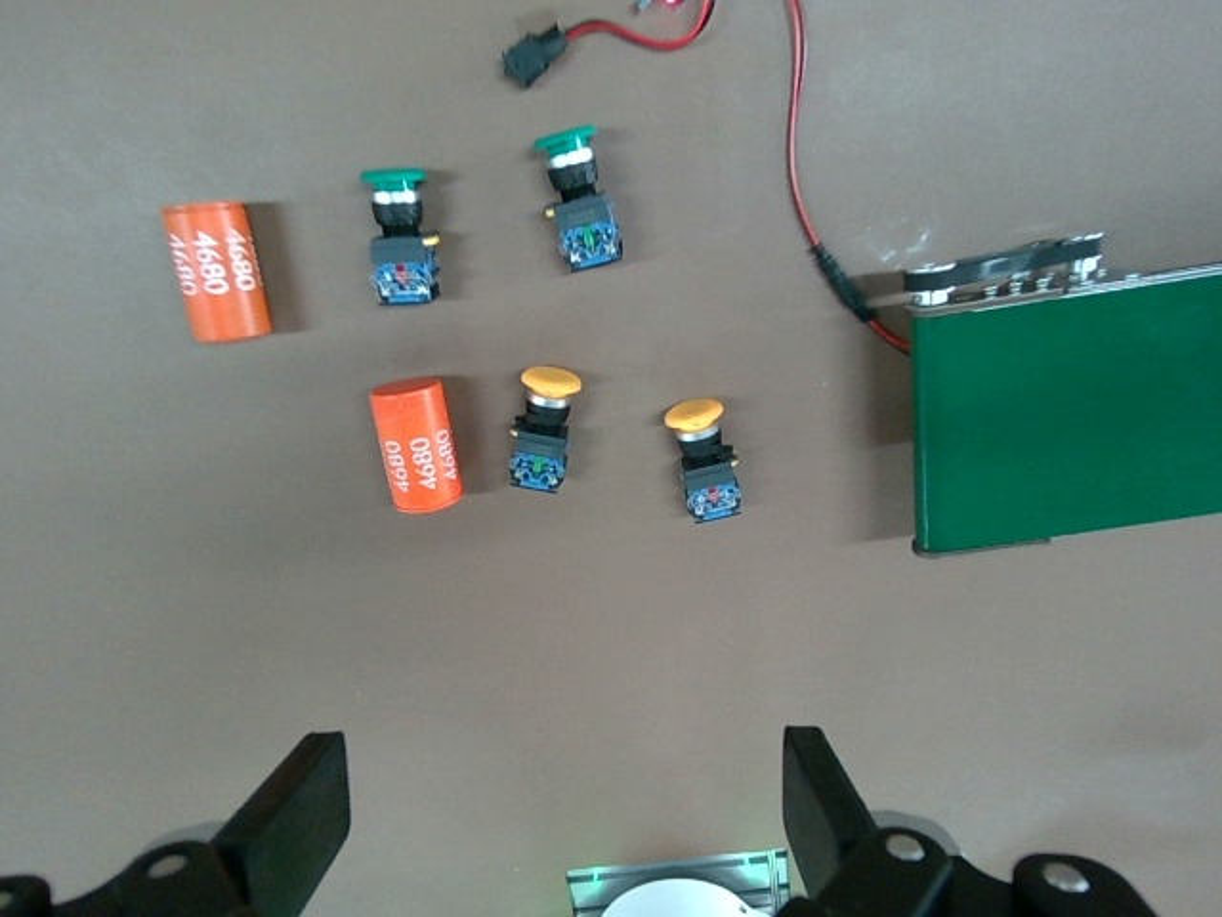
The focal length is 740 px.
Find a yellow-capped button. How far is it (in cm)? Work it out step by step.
Position in the image: (694, 415)
Opposite edges: (665, 416), (718, 416)
Span in the image = 718 − 665 = 53 px
Physical span ≈ 3.5 cm
Depth = focal length × physical span / span in the image = 740 × 3.5 / 53 = 48.9 cm
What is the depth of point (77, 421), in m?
0.51
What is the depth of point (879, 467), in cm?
51.8
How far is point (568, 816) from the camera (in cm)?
62.8
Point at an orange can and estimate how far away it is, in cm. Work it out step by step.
Position in the image: (210, 237)
Opposite edges: (202, 204), (233, 338)
Span in the image = √((233 − 202)² + (338 − 204)²) = 138 px
Physical span ≈ 7.8 cm
Depth = focal length × physical span / span in the image = 740 × 7.8 / 138 = 41.8 cm
